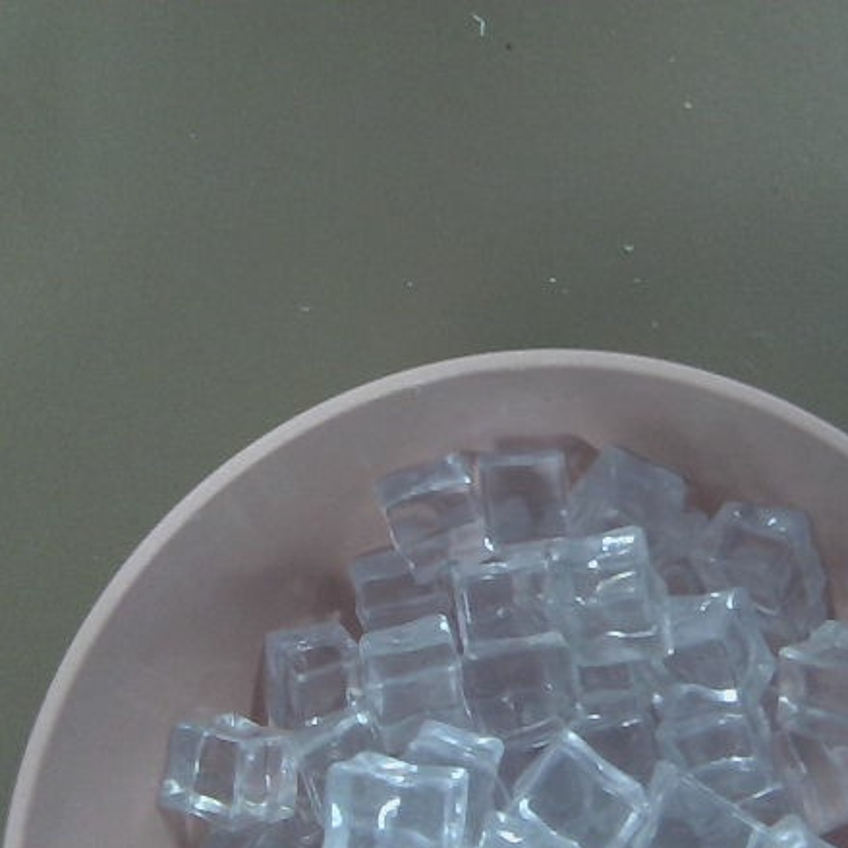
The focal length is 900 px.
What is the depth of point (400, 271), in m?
0.27
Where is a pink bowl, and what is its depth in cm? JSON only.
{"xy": [250, 555], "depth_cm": 19.7}
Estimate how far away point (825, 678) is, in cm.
20.0
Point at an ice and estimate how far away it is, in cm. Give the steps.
Pixel: (395, 821)
Opposite edges: (326, 817), (463, 832)
Apparent size = sqrt((463 - 326)^2 + (832 - 817)^2) = 138 px
Actual size: about 2.7 cm
Depth = focal length * actual size / apparent size = 900 * 2.7 / 138 = 17.6 cm
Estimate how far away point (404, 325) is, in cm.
27.1
